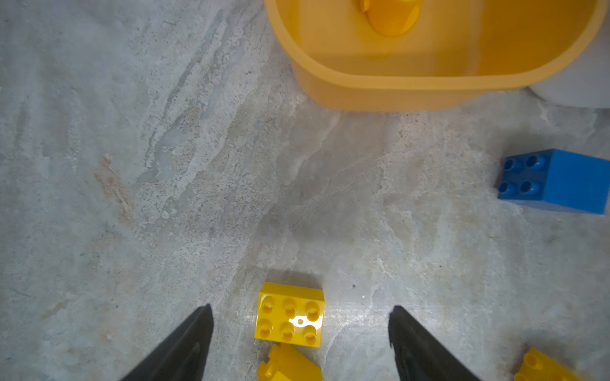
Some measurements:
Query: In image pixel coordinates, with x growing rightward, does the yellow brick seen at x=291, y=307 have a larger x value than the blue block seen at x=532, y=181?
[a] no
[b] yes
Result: [a] no
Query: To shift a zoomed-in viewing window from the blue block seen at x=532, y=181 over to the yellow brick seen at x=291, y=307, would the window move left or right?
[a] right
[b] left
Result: [b] left
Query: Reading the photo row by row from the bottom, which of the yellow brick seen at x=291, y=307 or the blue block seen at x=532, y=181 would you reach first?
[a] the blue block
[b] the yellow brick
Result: [b] the yellow brick
